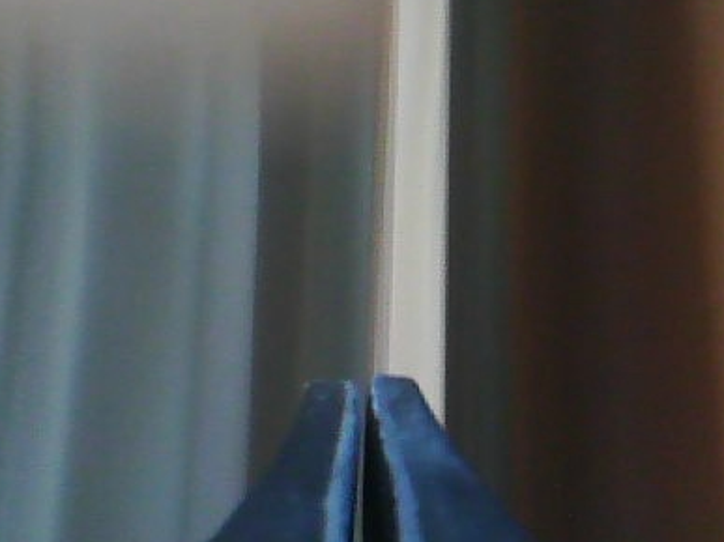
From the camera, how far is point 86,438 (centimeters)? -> Approximately 71.0 centimeters.
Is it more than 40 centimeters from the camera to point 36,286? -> Yes.
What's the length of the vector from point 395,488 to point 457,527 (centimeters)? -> Best guess: 1.0 centimeters.
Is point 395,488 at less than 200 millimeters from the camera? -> Yes.
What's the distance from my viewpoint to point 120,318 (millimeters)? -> Point 120,318 sits about 739 millimeters away.
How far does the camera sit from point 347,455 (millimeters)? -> Estimated at 101 millimeters.
